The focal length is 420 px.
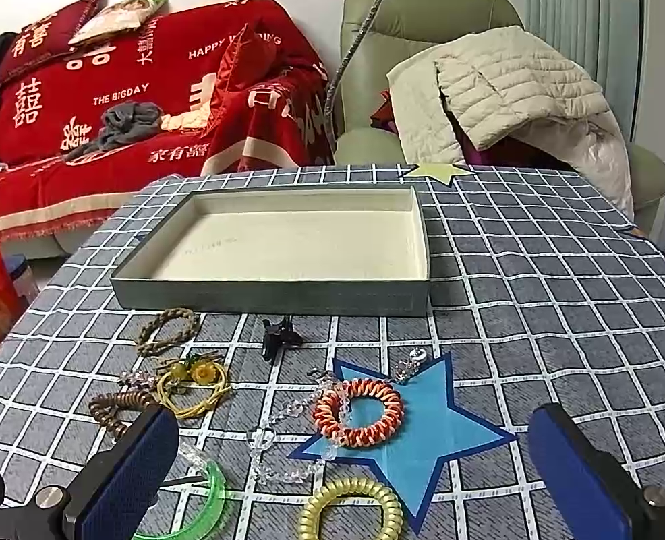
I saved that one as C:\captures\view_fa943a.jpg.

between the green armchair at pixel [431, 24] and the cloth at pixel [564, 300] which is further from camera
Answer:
green armchair
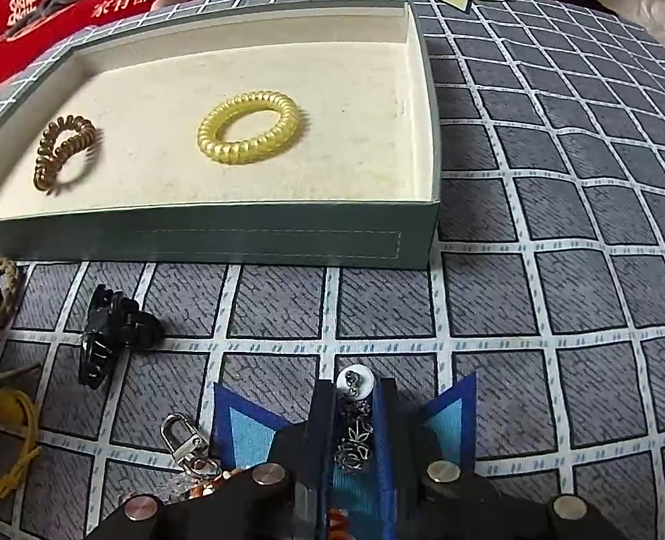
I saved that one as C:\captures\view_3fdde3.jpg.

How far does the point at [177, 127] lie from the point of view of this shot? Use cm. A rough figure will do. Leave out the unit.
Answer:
22
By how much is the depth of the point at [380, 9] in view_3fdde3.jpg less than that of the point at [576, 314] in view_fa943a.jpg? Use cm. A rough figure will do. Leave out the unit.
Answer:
7
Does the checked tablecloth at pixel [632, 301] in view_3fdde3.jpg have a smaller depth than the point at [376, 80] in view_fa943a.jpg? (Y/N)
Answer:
Y
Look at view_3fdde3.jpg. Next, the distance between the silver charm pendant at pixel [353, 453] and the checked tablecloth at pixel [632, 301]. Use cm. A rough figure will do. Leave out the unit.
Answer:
13
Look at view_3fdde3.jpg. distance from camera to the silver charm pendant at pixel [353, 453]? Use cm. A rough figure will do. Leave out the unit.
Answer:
11
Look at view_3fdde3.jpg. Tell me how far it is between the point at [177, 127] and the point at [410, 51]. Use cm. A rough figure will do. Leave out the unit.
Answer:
16
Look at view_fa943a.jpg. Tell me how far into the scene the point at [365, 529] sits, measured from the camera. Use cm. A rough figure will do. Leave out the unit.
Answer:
19
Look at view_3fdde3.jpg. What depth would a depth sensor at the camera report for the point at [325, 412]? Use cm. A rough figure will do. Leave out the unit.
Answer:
10
